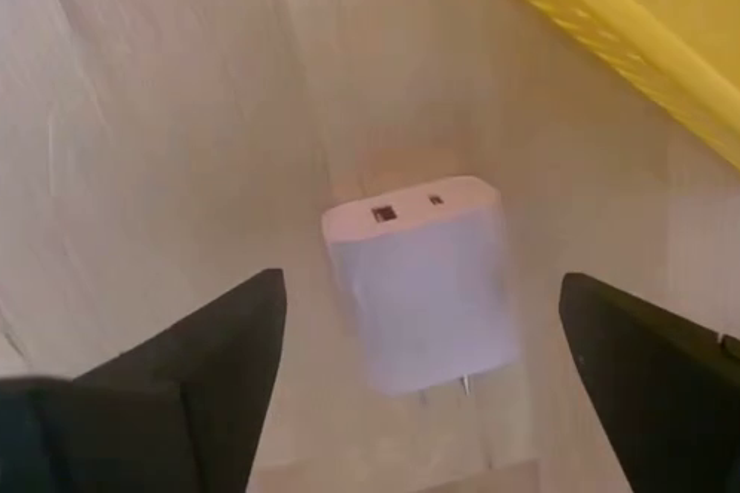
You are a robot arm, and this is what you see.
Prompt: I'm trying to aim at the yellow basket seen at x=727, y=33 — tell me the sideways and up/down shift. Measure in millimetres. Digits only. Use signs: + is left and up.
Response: (-81, 58)

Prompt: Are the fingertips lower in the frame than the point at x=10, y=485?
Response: no

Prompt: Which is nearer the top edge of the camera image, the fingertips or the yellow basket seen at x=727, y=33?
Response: the yellow basket seen at x=727, y=33

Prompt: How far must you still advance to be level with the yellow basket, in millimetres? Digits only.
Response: 41

